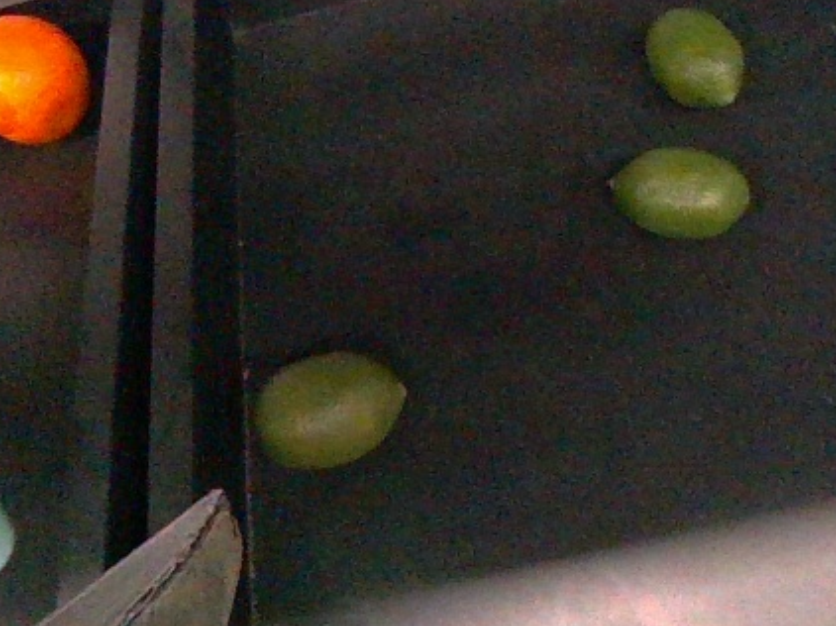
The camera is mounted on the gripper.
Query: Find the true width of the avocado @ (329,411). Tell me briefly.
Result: Edge to edge, the avocado @ (329,411) spans 8.5 cm.
